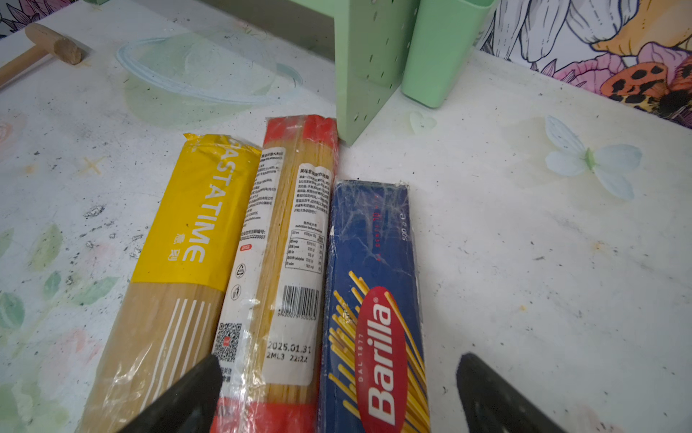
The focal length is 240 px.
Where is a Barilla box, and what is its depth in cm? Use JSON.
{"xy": [373, 390], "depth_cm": 14.4}
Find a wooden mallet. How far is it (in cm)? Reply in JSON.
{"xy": [51, 42], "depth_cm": 31.0}
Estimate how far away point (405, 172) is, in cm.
26.2
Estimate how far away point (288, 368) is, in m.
0.157
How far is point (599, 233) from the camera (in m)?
0.235
